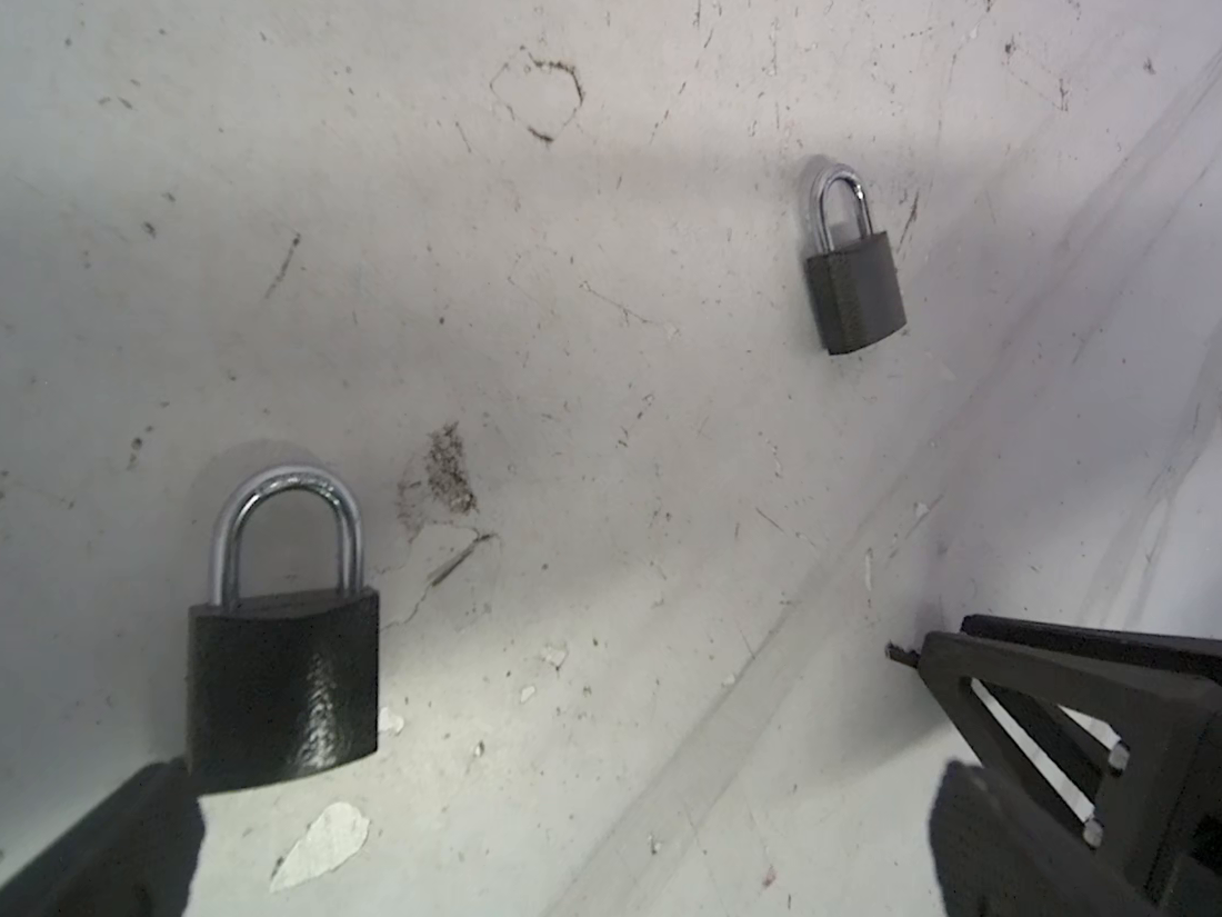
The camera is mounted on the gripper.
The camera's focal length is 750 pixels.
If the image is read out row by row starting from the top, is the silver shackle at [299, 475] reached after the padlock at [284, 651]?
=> no
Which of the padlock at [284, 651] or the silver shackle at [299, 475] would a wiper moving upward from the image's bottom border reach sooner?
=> the padlock
